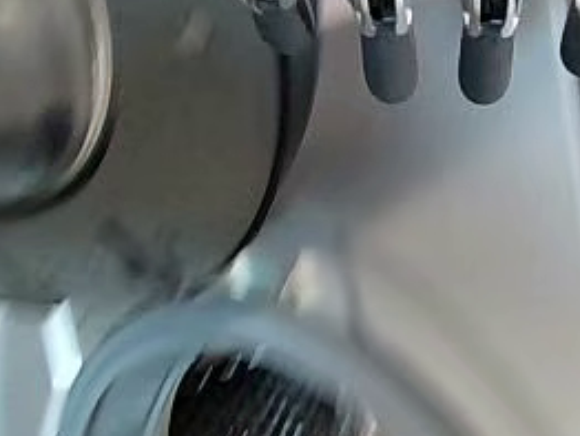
- Depth of the point at (164,335) from the viewer?
- Maybe 42.5 centimetres.
- What's the depth of the point at (233,226) in this frame?
- The point at (233,226) sits about 32.3 centimetres away.
- Distance of the point at (242,222) from the lens?
- Around 31.9 centimetres.
- Nearer to camera: the point at (417,200), or the point at (536,109)?
- That would be the point at (536,109).
- Depth to the point at (488,293), please.
- The depth is 28.1 centimetres.
- is the point at (297,109) further away than 15 centimetres from cam
- Yes
